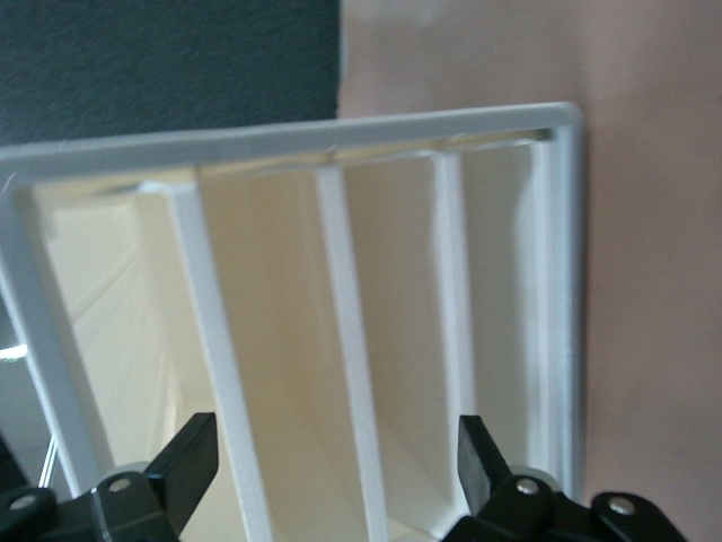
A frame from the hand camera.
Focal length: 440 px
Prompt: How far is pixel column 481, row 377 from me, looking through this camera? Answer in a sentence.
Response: The depth is 29.6 centimeters.

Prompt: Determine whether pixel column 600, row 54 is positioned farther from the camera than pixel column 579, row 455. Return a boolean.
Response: false

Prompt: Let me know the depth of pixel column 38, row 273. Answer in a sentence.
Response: Pixel column 38, row 273 sits about 17.3 centimeters away.

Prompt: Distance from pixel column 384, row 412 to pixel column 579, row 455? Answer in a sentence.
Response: My estimate is 14.0 centimeters.

